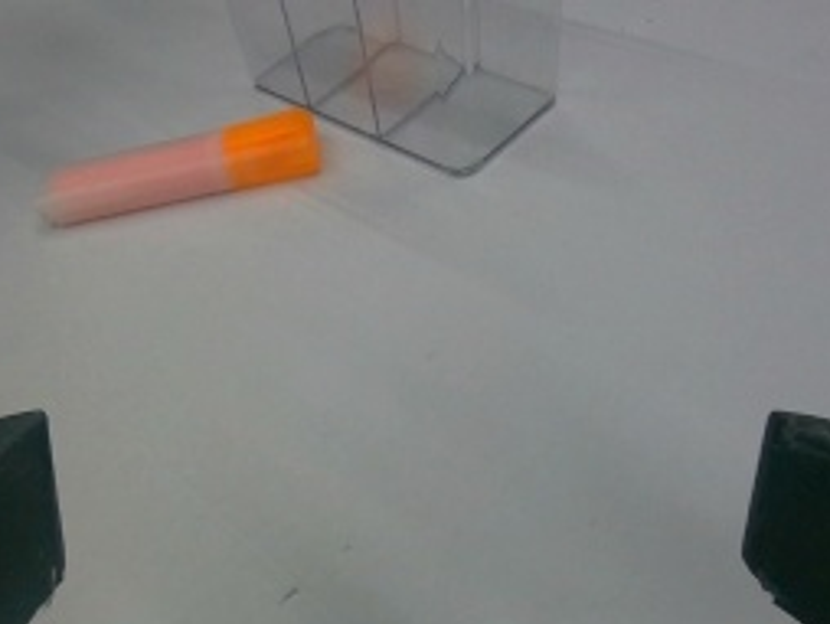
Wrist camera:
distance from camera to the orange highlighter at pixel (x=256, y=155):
270mm
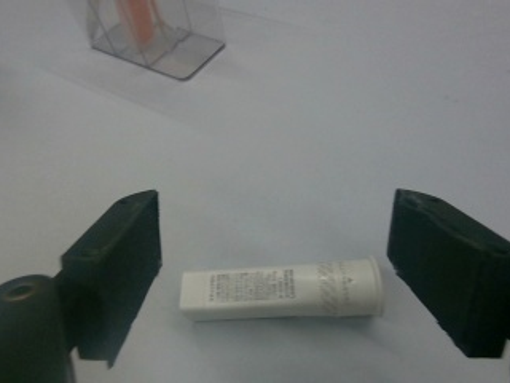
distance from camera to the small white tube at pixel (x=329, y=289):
146mm
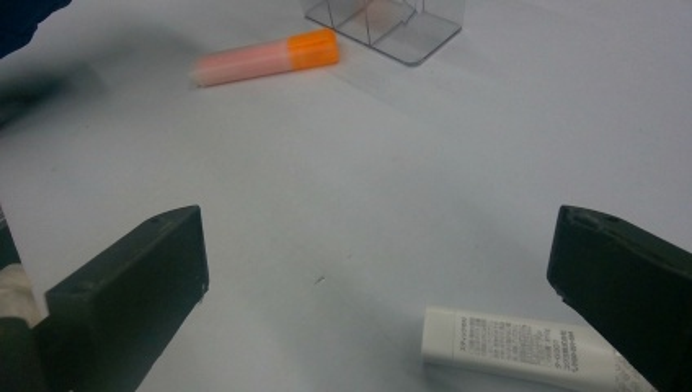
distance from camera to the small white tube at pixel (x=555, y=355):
122mm
